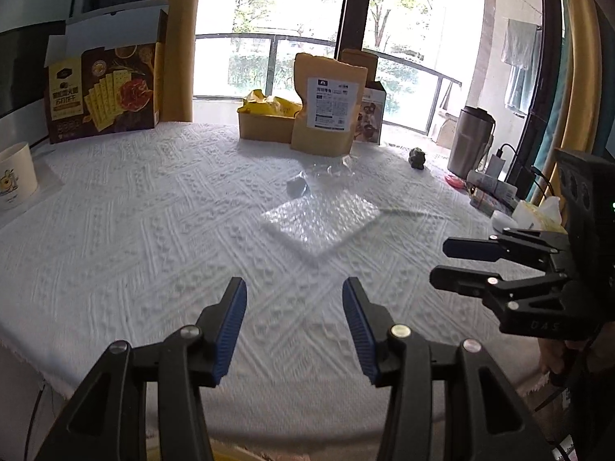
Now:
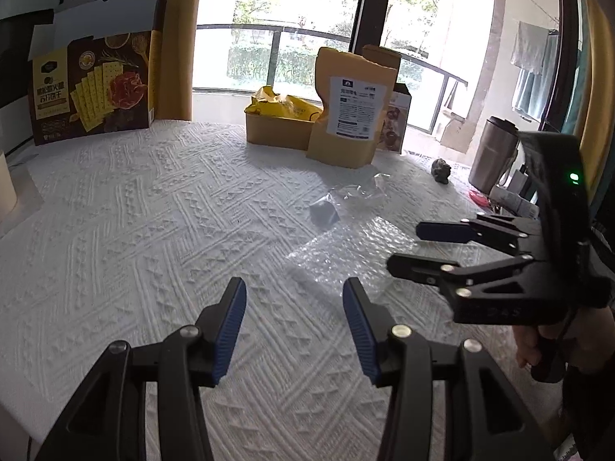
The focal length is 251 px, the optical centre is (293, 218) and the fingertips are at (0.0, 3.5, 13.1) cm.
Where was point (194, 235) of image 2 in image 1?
[190, 202]
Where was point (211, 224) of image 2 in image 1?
[204, 195]
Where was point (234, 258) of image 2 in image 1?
[221, 216]
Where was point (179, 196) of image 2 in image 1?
[180, 177]
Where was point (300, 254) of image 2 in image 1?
[273, 213]
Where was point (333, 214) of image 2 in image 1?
[304, 187]
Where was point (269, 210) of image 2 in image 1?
[252, 186]
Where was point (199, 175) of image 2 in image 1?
[197, 162]
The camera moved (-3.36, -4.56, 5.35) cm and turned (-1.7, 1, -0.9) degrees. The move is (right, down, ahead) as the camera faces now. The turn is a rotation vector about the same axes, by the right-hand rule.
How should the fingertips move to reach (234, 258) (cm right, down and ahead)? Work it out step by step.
Same point in image 1: (221, 216)
Lens distortion: small
Without the rotation = (221, 216) rotated by (1.7, -1, 0.9) degrees = (216, 207)
Parallax in y = 207 - 258 = -51 px
Pixels from centre = 207 - 218 = -11 px
Depth = (focal length × move down - pixels from centre × move ahead) / parallax = (251 × (-4.56) - (-11) × 5.35) / (-51) = (-1144.56 - (-58.85)) / (-51) = -1085.71 / (-51) = 21.3 cm
Right of the camera = (x - centre x) × depth / focal length = (234 - 293) × 21.3 / 251 = -5.0 cm
Down from the camera = (y - centre y) × depth / focal length = (258 - 218) × 21.3 / 251 = 3.4 cm
From the fingertips = (right, down, depth) - fingertips = (-5.0, 3.4, 21.3) - (0.0, 3.5, 13.1) = (-5.0, -0.1, 8.2) cm
Between the fingers? no
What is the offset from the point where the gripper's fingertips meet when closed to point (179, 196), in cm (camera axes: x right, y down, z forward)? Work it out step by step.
Same point in image 1: (180, 177)
Lens distortion: too large to triangulate
Estimated depth ≈ 27.3 cm
Right of the camera ≈ -13.3 cm
Down from the camera ≈ -2.6 cm
From the fingertips = (right, down, depth) - fingertips = (-13.3, -2.6, 27.3) - (0.0, 3.5, 13.1) = (-13.3, -6.1, 14.2) cm
Between the fingers? no
